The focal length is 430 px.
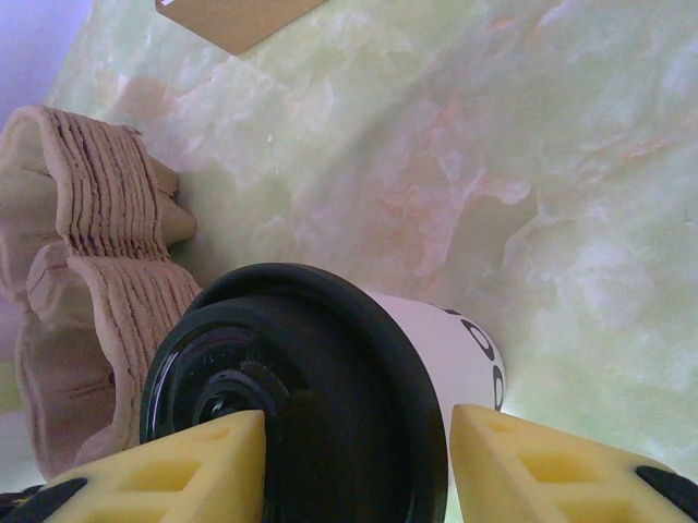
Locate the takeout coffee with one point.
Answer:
(471,351)

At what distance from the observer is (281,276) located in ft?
0.34

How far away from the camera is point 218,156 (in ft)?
0.96

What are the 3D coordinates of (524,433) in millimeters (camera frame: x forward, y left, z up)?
(75, -31, -31)

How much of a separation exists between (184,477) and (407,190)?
0.17m

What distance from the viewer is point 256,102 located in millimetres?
275

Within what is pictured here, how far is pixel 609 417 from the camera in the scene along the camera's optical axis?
159 millimetres

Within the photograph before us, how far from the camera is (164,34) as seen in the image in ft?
1.11

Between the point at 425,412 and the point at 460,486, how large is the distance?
1.6 cm

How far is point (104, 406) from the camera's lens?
9.13 inches

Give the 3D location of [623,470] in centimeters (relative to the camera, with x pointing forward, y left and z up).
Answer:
(6.3, -4.1, -3.1)

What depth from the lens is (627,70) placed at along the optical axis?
0.16 metres

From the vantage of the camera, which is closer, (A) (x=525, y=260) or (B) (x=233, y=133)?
(A) (x=525, y=260)

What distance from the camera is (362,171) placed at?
0.744 ft

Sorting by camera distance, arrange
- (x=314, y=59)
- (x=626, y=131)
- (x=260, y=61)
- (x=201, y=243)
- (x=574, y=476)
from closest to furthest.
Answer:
(x=574, y=476), (x=626, y=131), (x=314, y=59), (x=260, y=61), (x=201, y=243)

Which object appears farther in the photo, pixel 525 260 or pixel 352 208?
pixel 352 208

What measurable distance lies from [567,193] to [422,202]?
2.52 inches
